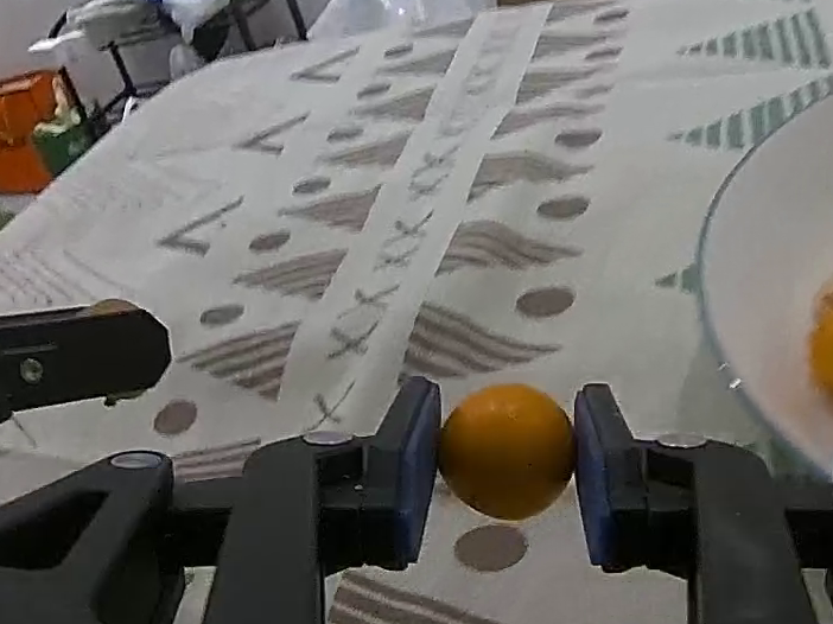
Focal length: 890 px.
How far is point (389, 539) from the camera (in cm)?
9.1
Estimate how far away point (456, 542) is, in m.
0.213
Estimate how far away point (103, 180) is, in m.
0.474
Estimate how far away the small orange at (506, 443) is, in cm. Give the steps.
Real size ≈ 1.9 cm
Edge pixels: (506, 384), (506, 520)
Apparent size = 520 - 384 = 136 px
Depth = focal length × real size / apparent size = 890 × 1.9 / 136 = 12.4 cm
